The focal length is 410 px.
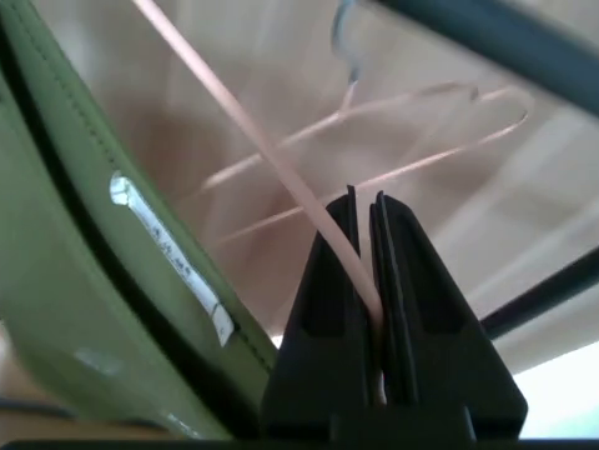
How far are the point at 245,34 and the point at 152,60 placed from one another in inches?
4.63

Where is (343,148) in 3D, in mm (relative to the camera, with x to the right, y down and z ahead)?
(69, -116, 612)

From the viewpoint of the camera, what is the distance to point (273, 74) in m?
0.52

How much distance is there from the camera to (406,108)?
54.8cm

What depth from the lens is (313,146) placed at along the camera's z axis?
1.977 ft

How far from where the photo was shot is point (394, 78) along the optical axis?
0.51m

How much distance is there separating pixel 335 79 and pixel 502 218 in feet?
1.55

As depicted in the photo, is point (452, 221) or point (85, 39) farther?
point (452, 221)

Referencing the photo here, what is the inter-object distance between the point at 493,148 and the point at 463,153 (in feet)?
0.15

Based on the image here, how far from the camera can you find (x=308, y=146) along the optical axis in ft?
1.98

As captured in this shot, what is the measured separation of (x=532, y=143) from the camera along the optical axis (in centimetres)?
60.5

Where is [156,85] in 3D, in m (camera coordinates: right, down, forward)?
(-0.177, -0.175, 0.526)

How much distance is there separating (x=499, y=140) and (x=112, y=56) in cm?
53.8

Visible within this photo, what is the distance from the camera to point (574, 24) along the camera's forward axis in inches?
17.21

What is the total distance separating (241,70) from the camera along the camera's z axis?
0.51 meters

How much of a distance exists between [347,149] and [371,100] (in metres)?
0.09

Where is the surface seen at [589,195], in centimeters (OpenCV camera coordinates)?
(55.1, -5.6, 71.6)

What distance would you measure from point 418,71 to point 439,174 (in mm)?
202

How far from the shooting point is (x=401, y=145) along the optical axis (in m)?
0.60

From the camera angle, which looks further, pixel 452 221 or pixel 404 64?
pixel 452 221
